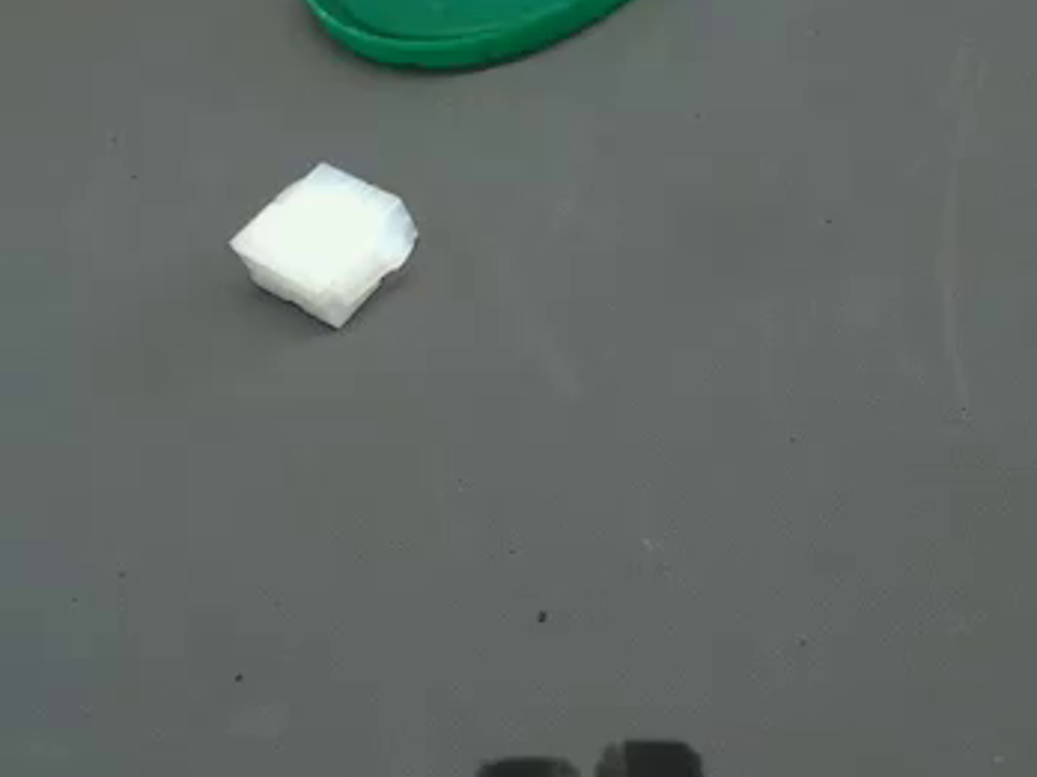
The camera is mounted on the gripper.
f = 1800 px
> Is the white terminal narrow enough for the fingers, given they open to 44 mm? Reply YES or NO.
YES
> Assuming the camera doesn't move, which way should the white terminal be pushed sideways so it sits in the horizontal centre of the image?
right
